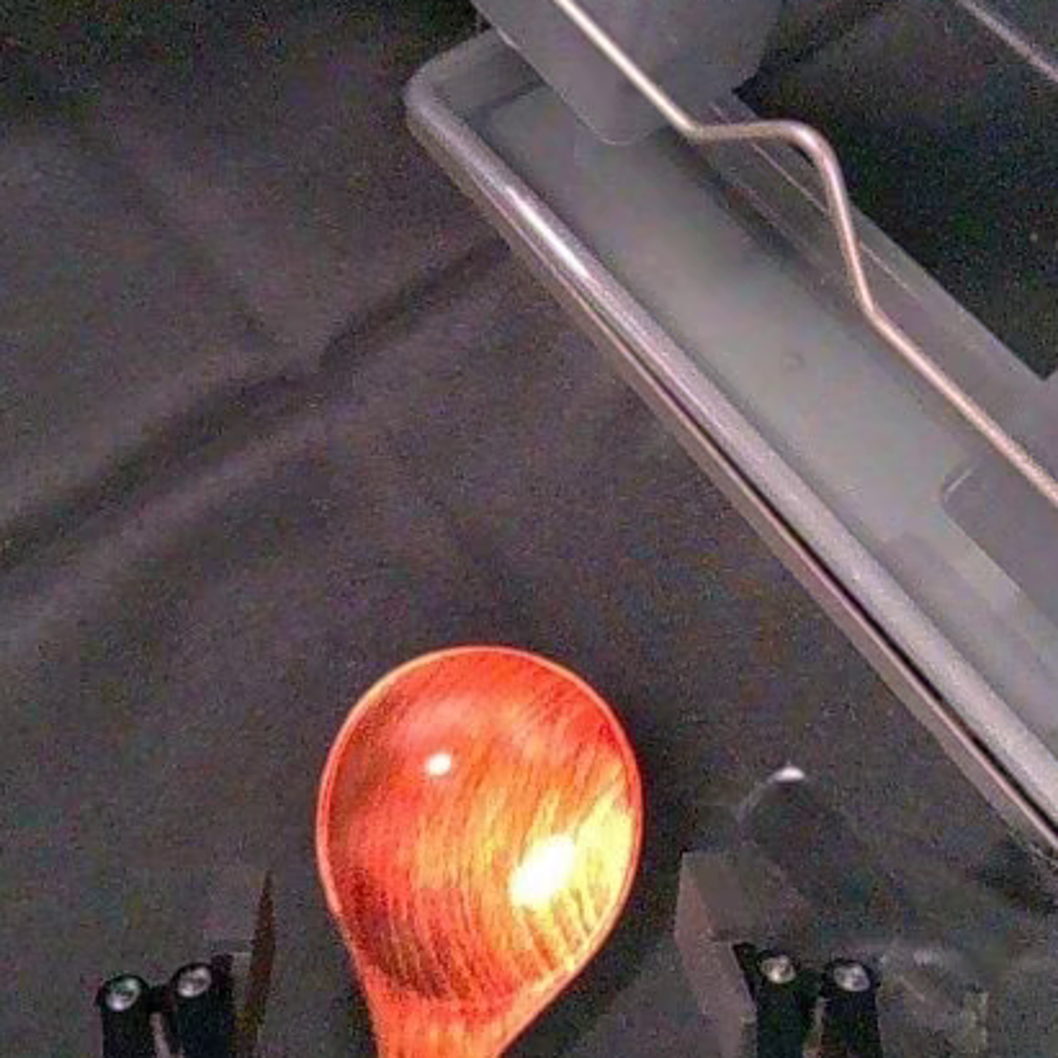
Input: What's the z-distance of the spoon from the camera? Answer in cm. Tell me briefly.
Output: Around 19.9 centimetres.
Input: I'd like to know the width of the spoon. Answer in cm. Tell me briefly.
Output: Somewhere near 6.0 centimetres.
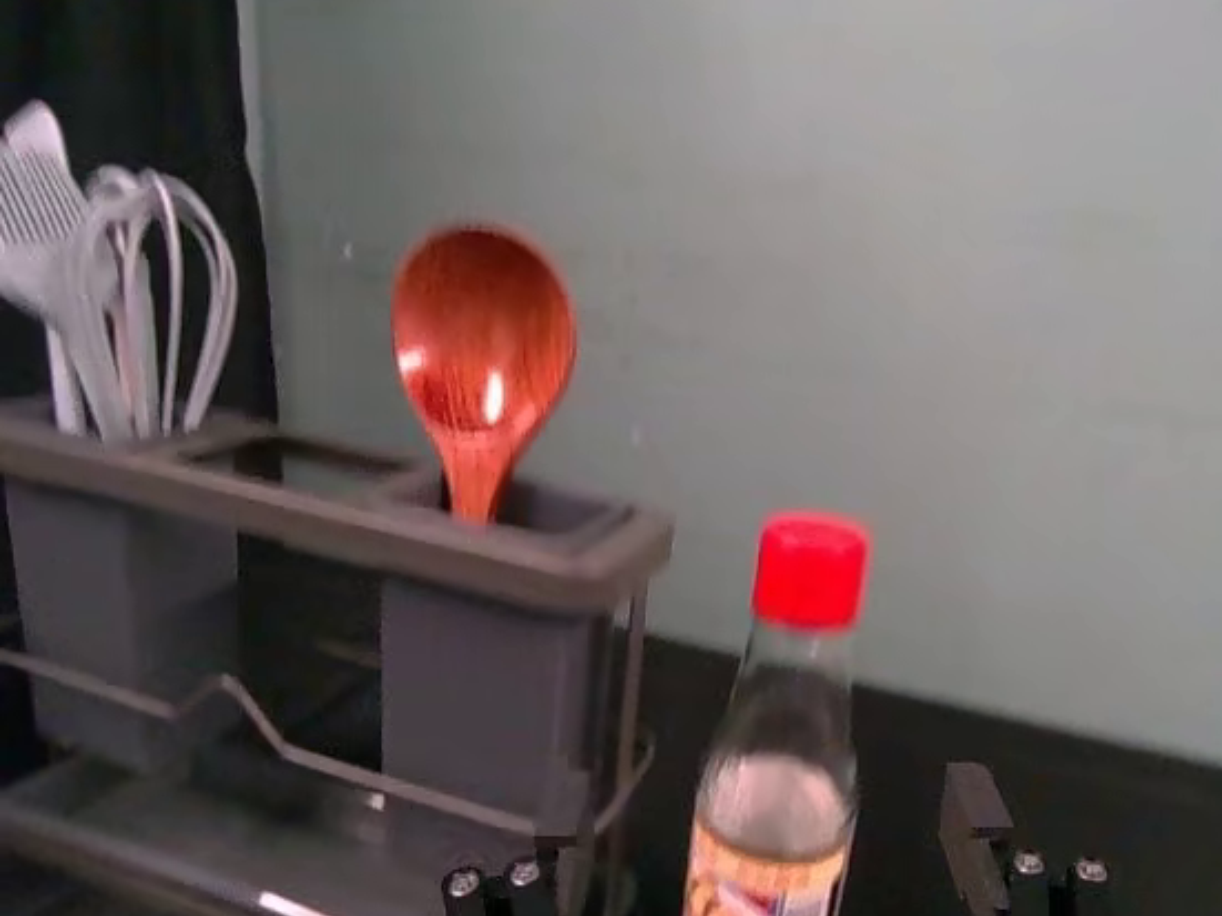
Input: What's the z-distance of the bottle from the camera? Answer in cm. Tell me briefly.
Output: Around 23.7 centimetres.
Input: I'd like to know the width of the red cap. Answer in cm. Tell me briefly.
Output: Somewhere near 2.7 centimetres.
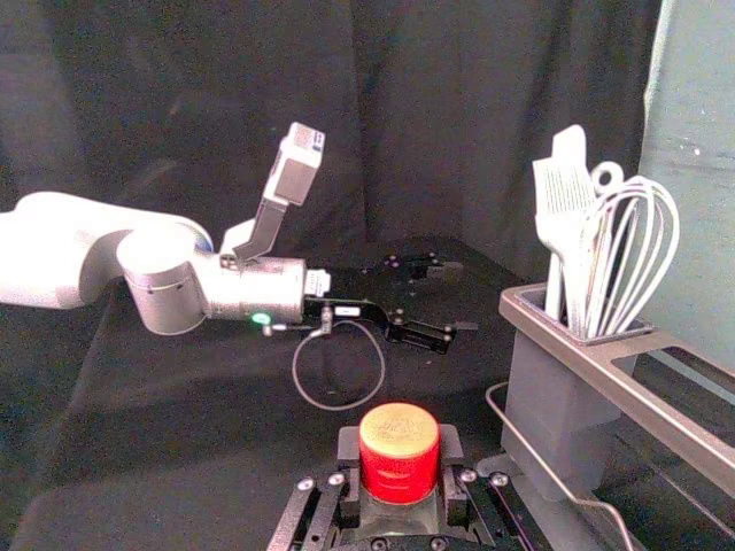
Input: What's the z-distance of the red cap from the camera? Answer in cm. Tell me briefly.
Output: Around 14.2 centimetres.
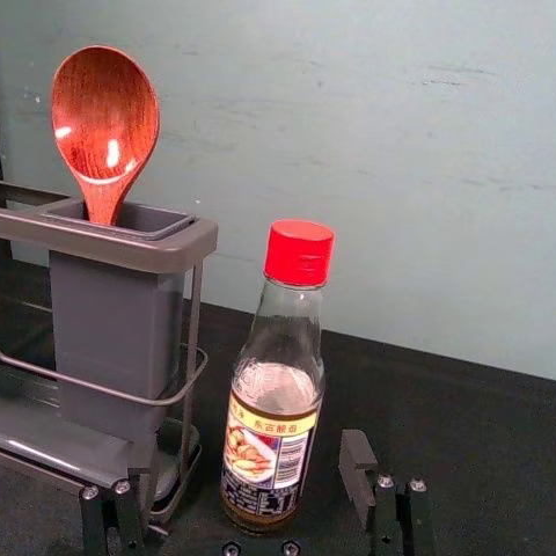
Input: What's the z-distance of the red cap from the camera? Answer in cm. Tell me briefly.
Output: Around 19.0 centimetres.
